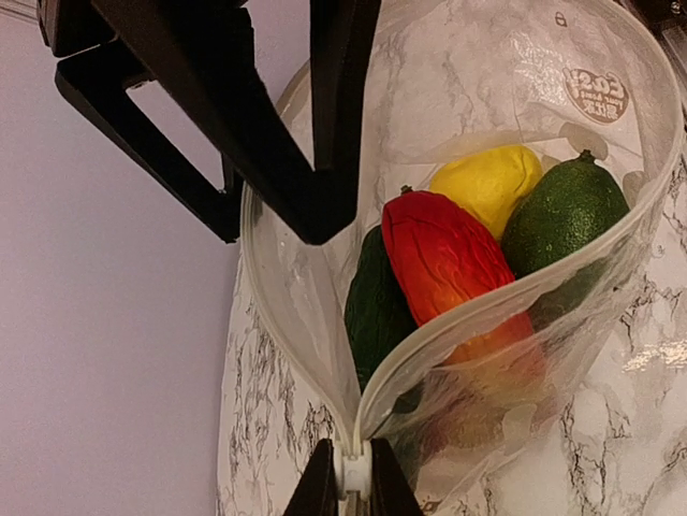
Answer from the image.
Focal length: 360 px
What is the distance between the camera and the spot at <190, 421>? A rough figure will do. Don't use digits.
Fifty-nine centimetres.
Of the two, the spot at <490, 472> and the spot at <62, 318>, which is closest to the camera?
The spot at <490, 472>.
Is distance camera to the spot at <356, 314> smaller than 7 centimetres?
Nope.
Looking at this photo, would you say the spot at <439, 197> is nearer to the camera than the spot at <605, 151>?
Yep.
